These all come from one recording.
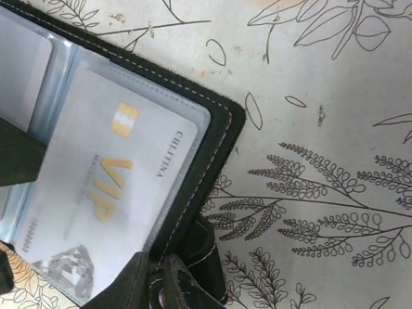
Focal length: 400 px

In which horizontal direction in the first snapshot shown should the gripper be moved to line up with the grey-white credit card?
left
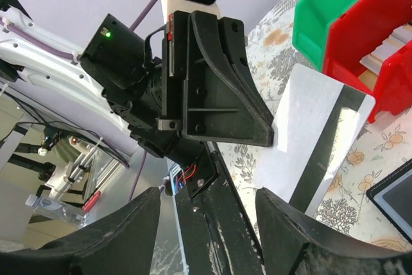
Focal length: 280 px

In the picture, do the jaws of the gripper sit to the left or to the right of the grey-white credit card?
left
